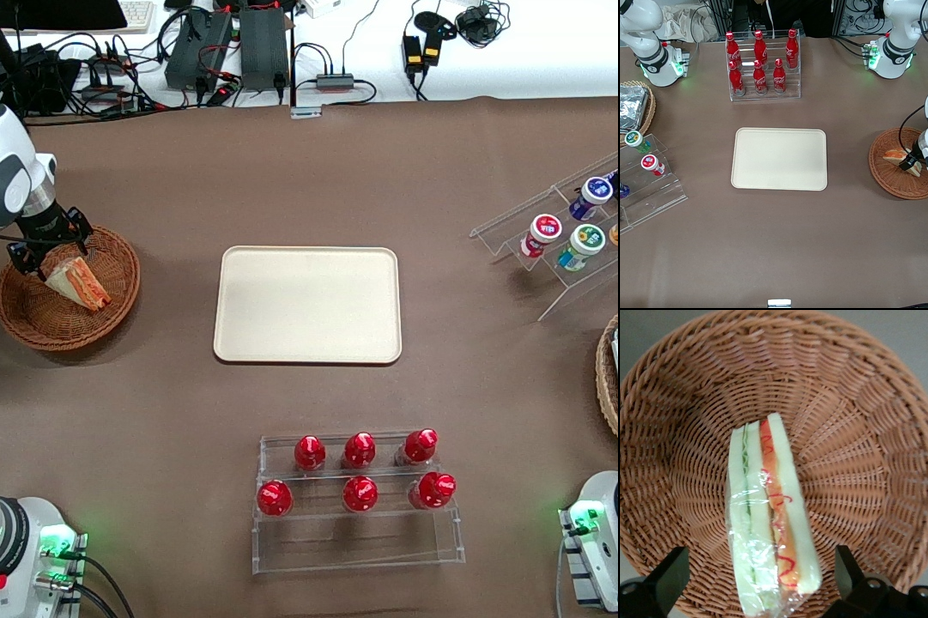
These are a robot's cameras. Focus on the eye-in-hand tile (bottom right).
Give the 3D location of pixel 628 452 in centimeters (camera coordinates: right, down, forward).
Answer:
(-13.1, -1.0, 23.5)

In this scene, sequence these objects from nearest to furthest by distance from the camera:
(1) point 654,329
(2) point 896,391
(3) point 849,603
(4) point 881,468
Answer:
(3) point 849,603, (2) point 896,391, (4) point 881,468, (1) point 654,329

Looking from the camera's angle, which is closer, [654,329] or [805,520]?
[805,520]

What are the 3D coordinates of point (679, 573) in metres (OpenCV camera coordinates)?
(-0.050, 0.058, 0.135)

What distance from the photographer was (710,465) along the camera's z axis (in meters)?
0.26

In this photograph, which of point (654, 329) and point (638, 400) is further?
point (654, 329)

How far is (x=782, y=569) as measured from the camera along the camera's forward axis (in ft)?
0.56

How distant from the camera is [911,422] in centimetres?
18.3

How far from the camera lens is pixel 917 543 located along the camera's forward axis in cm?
19.8

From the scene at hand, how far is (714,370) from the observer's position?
22.7 cm

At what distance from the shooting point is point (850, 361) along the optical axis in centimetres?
18.7

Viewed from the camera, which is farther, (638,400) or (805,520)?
(638,400)

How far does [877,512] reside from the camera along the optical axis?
240 mm

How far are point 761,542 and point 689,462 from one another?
0.13m

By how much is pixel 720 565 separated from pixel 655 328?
249 millimetres

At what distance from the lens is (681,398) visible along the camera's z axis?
241 millimetres

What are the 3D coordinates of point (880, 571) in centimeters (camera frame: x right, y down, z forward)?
(9.8, 9.9, 22.2)

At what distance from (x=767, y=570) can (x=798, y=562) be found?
22 mm

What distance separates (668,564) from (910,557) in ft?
0.61

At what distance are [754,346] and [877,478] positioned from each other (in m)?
0.16

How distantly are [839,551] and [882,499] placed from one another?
0.405ft

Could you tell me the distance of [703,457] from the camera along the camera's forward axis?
256 mm

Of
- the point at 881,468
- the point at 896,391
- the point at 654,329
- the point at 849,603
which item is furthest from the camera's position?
the point at 654,329
